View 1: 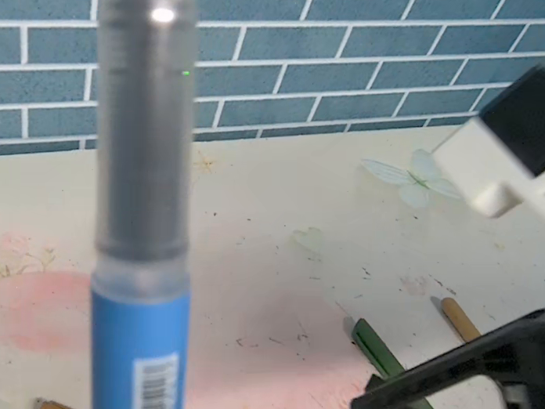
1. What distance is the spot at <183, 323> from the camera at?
5.9 centimetres.
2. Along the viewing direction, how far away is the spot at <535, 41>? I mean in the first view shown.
76.7 centimetres.
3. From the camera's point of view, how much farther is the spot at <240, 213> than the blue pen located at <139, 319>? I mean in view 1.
48.9 centimetres.
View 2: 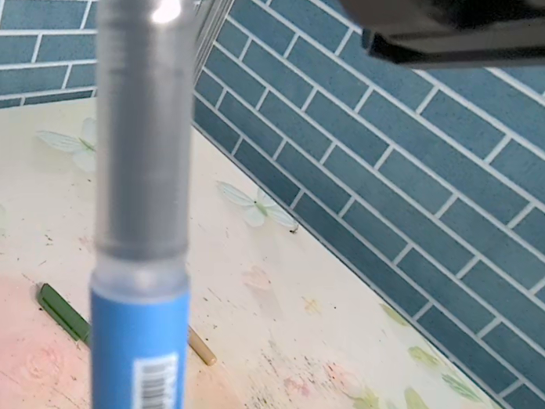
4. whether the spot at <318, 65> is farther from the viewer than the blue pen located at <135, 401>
Yes.
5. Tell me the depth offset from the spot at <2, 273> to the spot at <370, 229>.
37.1 centimetres.
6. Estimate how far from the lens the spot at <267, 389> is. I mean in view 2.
49.7 centimetres.
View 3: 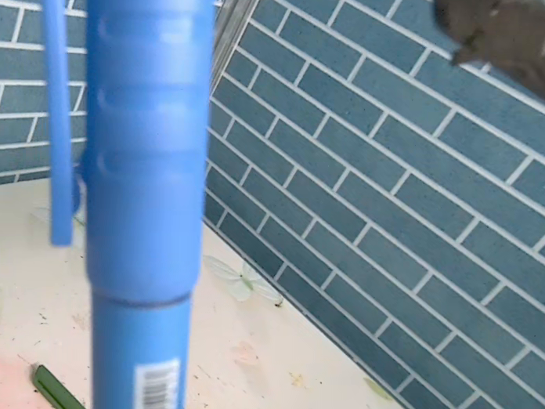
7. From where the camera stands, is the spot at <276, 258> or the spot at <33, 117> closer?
The spot at <33, 117>.
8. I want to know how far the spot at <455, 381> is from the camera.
75.7 centimetres.
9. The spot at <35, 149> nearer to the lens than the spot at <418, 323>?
Yes.
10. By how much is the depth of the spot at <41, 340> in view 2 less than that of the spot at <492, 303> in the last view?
33.2 centimetres.
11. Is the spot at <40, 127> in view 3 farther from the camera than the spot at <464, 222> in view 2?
No.
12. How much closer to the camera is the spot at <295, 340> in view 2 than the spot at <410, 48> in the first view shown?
10.6 centimetres.
